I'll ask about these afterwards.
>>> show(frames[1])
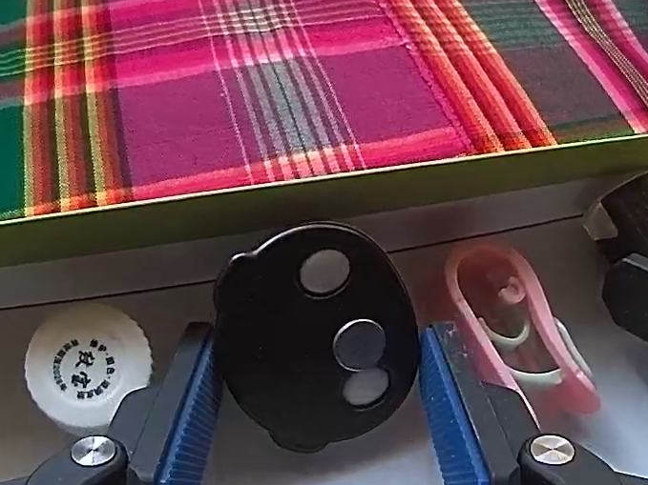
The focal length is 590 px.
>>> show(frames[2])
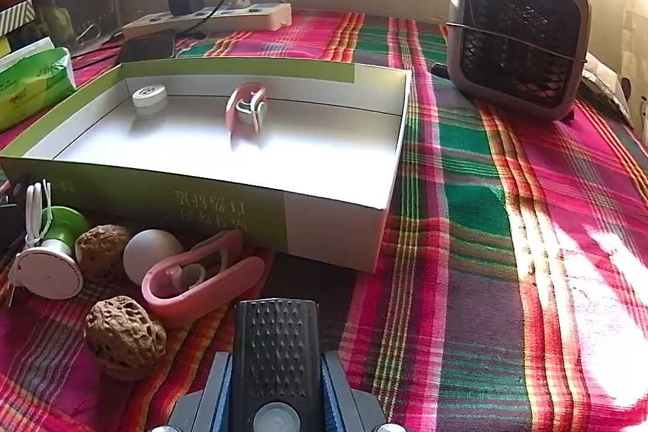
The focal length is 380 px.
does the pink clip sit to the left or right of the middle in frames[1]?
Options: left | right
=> right
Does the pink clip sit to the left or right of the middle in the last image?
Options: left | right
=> left
